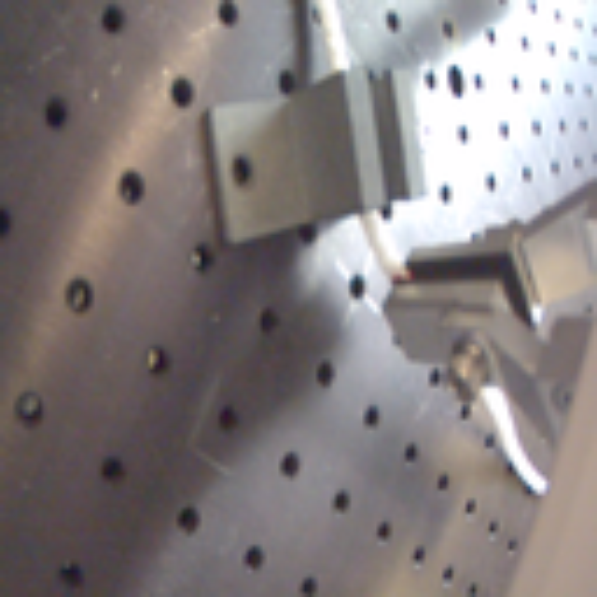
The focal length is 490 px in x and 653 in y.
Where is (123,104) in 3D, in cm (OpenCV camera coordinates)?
(-4.6, -3.8, 11.6)

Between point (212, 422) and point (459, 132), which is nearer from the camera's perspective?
point (212, 422)

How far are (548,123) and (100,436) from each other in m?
0.245

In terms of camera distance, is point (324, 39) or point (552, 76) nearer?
point (324, 39)

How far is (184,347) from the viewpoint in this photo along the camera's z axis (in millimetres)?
128

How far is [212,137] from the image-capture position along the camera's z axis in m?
0.127

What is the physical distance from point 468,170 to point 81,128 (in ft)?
0.500

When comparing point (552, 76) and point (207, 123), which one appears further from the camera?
point (552, 76)

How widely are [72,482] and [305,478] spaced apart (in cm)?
7.2

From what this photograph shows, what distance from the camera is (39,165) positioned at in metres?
0.105

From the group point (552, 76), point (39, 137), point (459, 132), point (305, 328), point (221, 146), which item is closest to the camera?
point (39, 137)

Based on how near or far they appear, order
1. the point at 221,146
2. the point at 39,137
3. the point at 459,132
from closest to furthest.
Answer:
the point at 39,137
the point at 221,146
the point at 459,132

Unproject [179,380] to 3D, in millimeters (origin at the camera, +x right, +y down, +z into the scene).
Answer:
(-33, 16, 127)

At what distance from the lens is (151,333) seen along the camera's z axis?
123 mm

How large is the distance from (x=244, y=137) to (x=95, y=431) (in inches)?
2.80

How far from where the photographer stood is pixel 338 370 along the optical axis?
0.158 m

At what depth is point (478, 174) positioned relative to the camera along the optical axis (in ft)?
0.658

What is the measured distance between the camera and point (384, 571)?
0.175 meters

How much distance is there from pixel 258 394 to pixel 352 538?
57mm

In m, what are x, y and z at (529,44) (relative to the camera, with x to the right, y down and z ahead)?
(0.122, -0.104, 0.231)

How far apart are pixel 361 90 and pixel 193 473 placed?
3.54 inches

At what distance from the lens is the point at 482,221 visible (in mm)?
203

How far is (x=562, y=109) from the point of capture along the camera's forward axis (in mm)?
252
